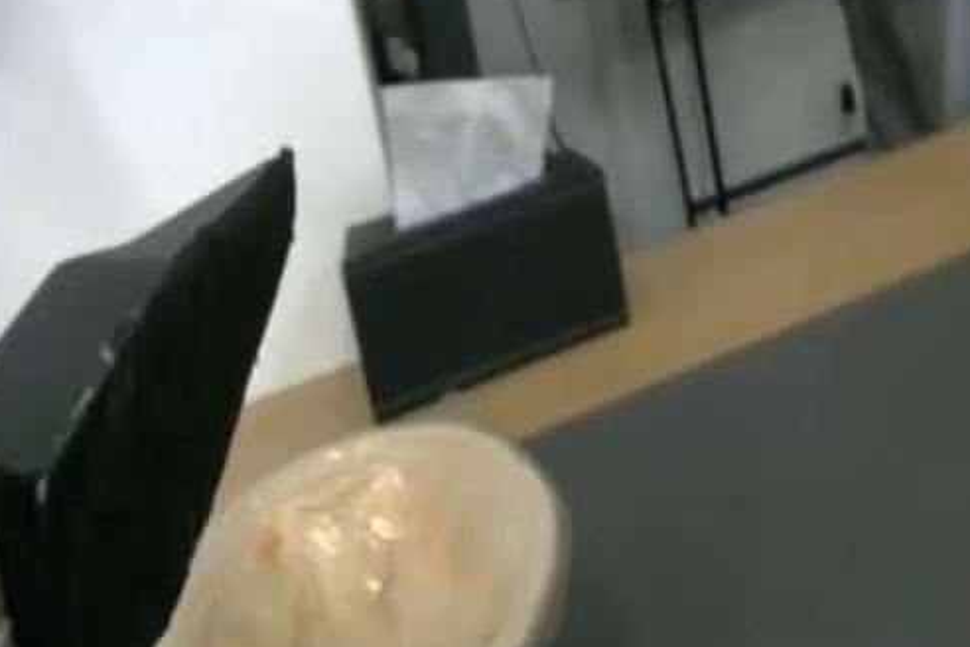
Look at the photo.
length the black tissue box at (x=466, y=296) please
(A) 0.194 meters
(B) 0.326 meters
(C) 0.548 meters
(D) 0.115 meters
A

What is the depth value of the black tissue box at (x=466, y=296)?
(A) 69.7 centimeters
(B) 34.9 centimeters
A

